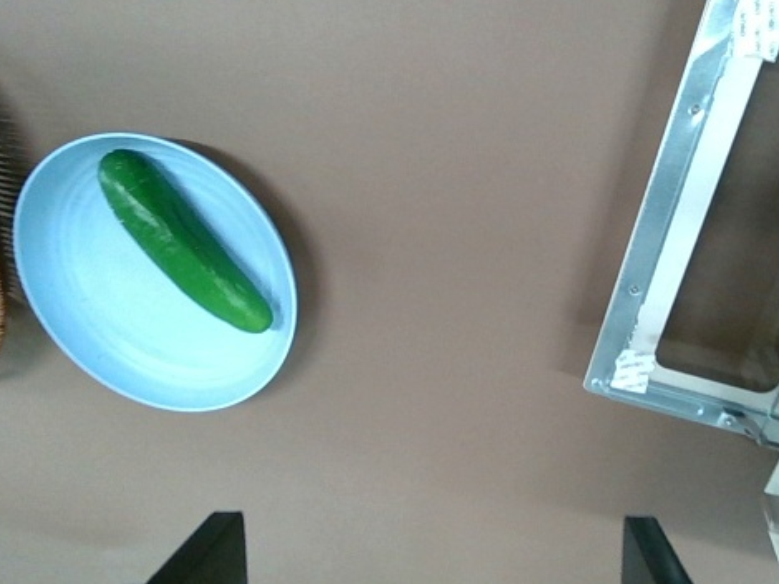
- the plate width estimate (centimetres): 22.6
- camera depth of the plate (centimetres): 51.7
